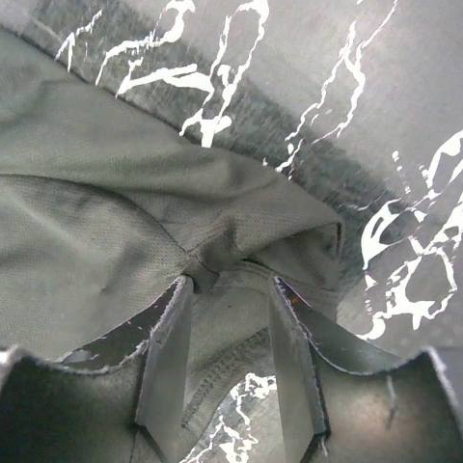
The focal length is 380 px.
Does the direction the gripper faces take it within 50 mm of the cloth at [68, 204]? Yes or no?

no

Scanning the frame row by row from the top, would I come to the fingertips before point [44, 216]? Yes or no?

No.

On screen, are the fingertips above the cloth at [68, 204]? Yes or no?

No.

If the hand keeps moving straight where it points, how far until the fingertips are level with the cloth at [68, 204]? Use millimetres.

Depth-wise, along the approach, the cloth at [68, 204] lies in front of the fingers by 45 mm.

